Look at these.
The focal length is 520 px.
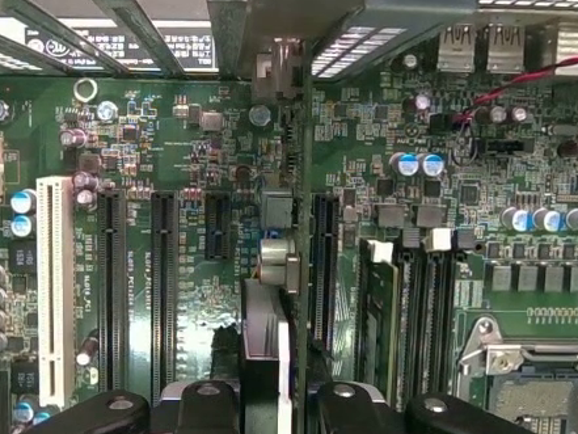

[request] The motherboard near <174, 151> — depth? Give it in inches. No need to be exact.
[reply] 8 inches
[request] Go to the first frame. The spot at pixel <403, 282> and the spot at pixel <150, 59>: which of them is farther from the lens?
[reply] The spot at pixel <403, 282>
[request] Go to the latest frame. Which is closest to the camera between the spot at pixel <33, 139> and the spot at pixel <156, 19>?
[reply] The spot at pixel <156, 19>
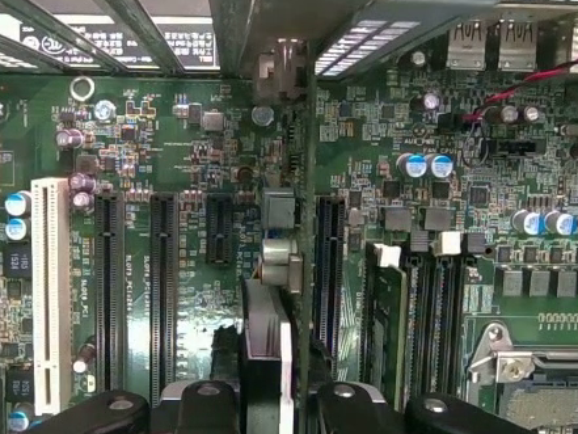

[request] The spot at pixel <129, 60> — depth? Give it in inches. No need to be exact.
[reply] 6 inches
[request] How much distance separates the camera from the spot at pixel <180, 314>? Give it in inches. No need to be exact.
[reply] 8 inches
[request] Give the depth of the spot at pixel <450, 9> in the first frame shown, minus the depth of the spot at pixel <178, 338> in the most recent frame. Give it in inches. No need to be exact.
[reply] -4 inches
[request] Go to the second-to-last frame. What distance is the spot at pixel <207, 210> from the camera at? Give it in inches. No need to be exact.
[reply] 8 inches
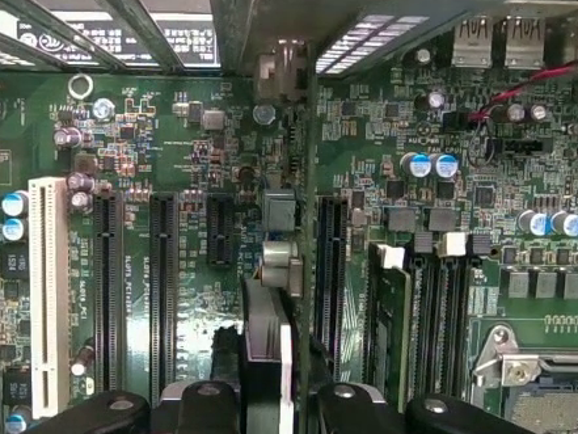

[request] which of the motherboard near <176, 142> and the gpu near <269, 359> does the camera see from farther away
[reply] The motherboard
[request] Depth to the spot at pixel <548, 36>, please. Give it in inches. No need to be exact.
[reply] 7 inches
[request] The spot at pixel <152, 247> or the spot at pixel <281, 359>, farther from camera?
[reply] The spot at pixel <152, 247>
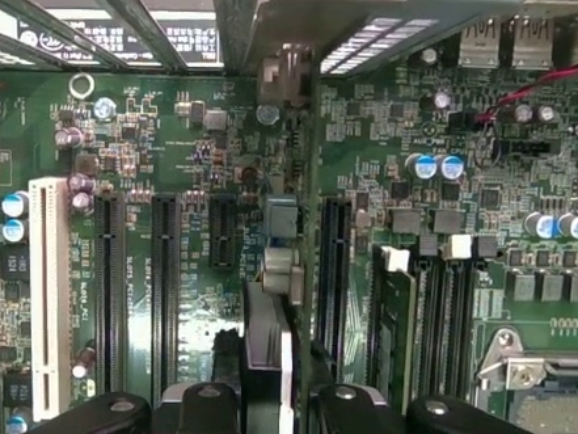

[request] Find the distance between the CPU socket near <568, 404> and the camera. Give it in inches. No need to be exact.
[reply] 8 inches
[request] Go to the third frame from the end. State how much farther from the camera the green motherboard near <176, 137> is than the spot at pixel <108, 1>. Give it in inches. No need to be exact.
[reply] 4 inches
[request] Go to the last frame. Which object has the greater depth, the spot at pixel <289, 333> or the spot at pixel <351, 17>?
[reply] The spot at pixel <289, 333>
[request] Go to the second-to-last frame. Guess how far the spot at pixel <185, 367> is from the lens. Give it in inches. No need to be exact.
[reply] 8 inches
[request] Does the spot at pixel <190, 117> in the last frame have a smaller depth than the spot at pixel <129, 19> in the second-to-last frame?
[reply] No
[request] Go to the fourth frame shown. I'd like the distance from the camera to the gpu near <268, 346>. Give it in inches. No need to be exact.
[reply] 5 inches
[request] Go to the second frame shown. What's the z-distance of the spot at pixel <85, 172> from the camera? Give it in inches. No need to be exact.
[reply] 7 inches
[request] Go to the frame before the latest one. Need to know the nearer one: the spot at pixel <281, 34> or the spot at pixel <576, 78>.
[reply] The spot at pixel <281, 34>
